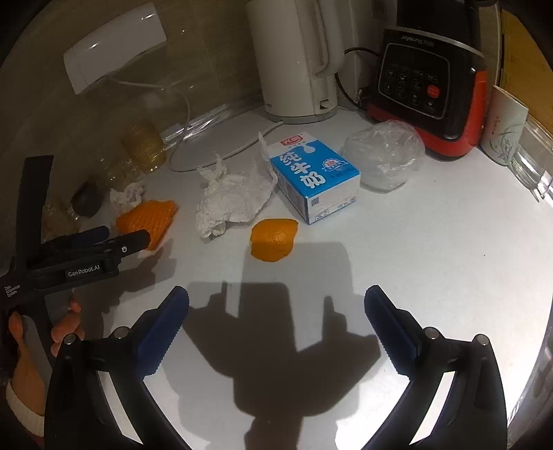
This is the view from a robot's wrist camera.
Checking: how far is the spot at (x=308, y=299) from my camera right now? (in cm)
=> Approximately 16.8 cm.
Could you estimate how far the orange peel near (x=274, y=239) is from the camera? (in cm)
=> Approximately 19.3 cm.
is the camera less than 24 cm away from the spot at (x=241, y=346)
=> Yes.
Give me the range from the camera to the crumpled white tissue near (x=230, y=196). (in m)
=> Approximately 0.217 m.
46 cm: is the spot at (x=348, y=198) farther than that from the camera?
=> No.
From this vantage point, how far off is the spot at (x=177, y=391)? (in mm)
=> Approximately 130 mm.
